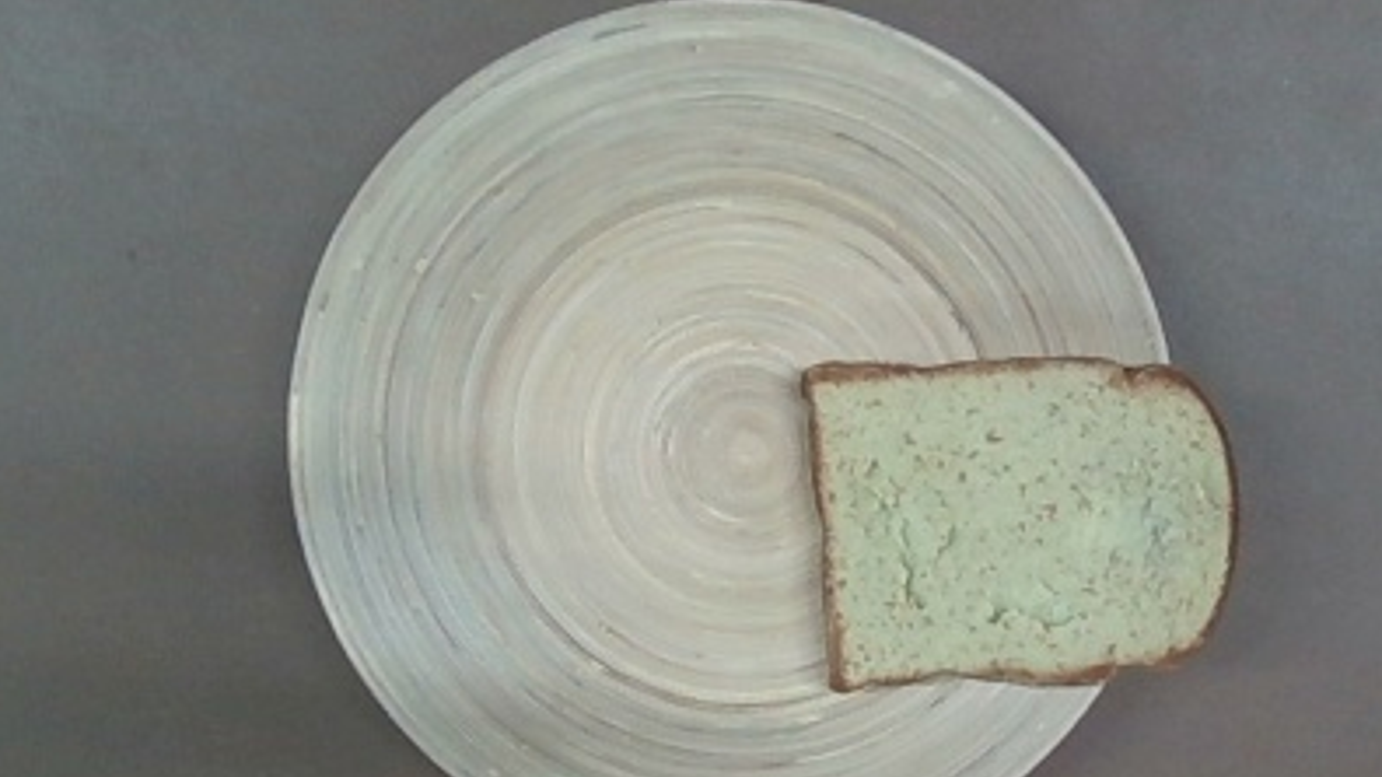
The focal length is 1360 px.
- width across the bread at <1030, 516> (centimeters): 13.9
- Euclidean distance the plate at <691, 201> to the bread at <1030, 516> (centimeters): 15.8
